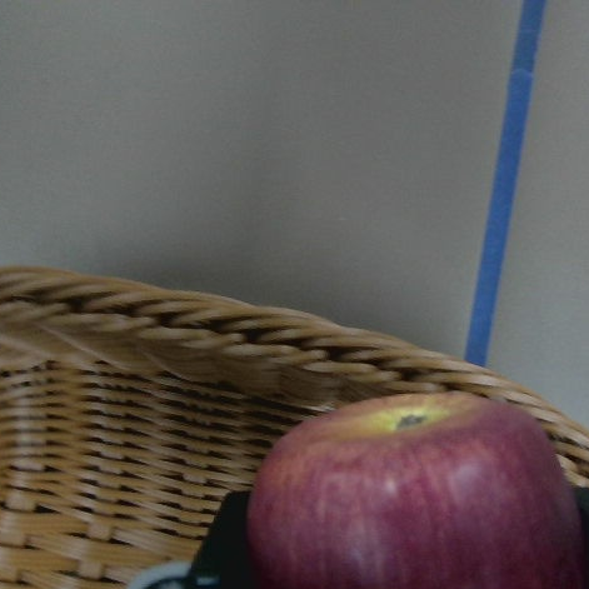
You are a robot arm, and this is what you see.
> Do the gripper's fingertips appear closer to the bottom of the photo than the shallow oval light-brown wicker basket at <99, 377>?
yes
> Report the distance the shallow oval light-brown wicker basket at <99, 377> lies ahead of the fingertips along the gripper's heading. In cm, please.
6.1cm
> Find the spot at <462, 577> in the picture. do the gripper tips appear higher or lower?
higher
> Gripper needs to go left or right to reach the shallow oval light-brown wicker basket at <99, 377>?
left
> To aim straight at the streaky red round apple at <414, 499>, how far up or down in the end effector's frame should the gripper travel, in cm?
up: 1.6cm
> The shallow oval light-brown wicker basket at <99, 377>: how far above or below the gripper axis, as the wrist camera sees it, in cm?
up: 2.2cm
